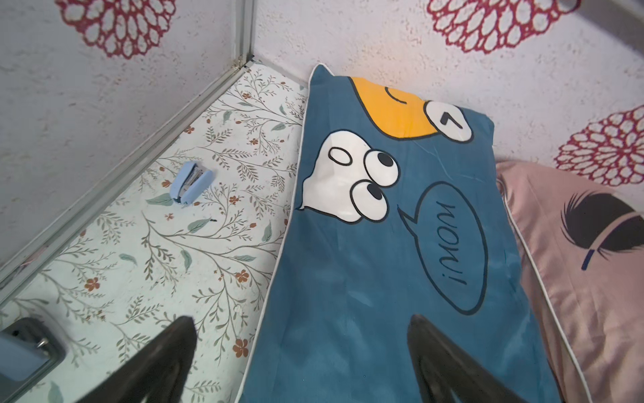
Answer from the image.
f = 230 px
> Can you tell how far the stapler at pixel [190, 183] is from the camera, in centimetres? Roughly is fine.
31
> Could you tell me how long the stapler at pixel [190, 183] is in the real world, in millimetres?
62
